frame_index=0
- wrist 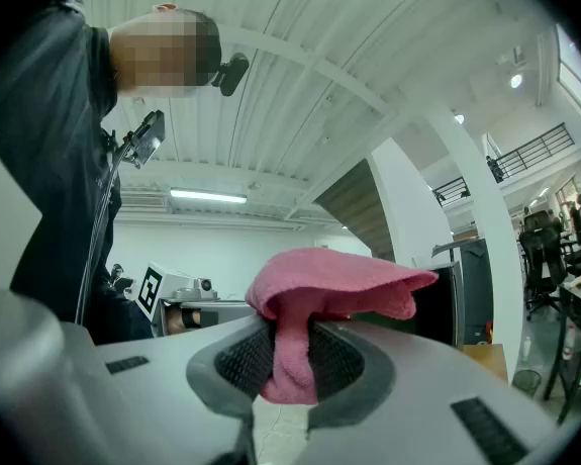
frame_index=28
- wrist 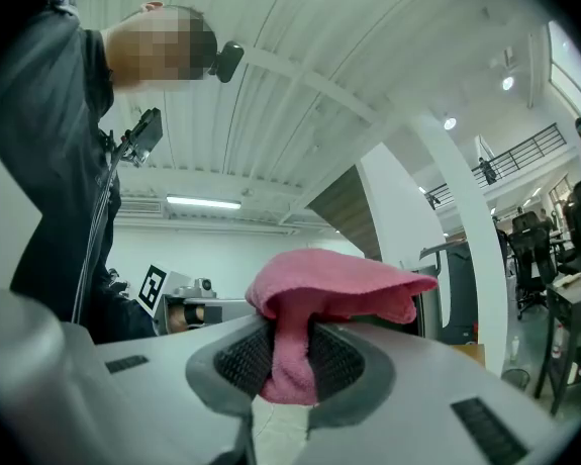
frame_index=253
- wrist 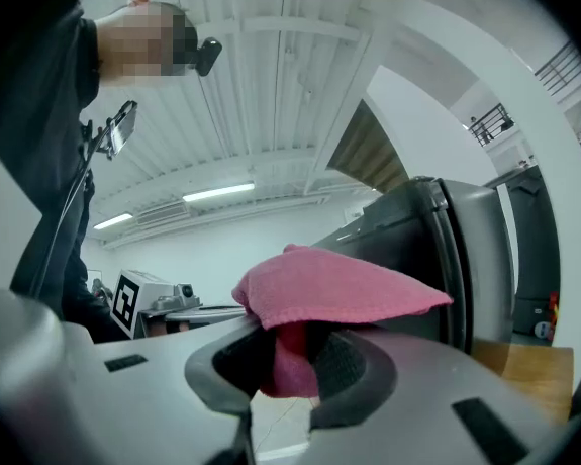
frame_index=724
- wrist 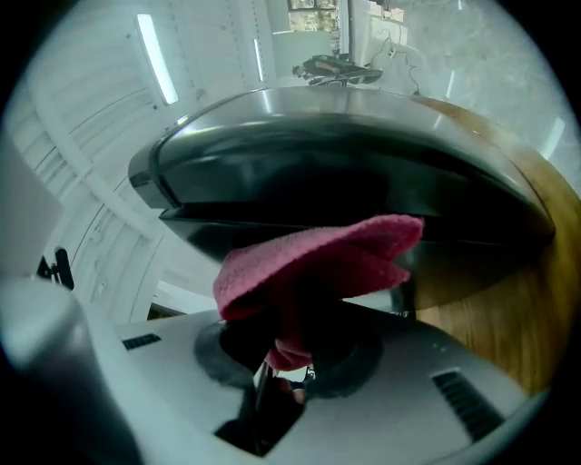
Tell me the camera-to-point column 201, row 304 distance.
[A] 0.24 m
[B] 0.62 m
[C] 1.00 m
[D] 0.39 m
C
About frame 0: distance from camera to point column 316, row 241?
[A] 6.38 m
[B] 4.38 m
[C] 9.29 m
B
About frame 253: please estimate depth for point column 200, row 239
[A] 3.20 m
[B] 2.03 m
A
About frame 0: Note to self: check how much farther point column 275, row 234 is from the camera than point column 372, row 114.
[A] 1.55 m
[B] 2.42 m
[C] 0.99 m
B
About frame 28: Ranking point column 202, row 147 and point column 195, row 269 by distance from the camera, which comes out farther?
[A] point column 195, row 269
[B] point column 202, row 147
A
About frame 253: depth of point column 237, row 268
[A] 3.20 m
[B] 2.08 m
A
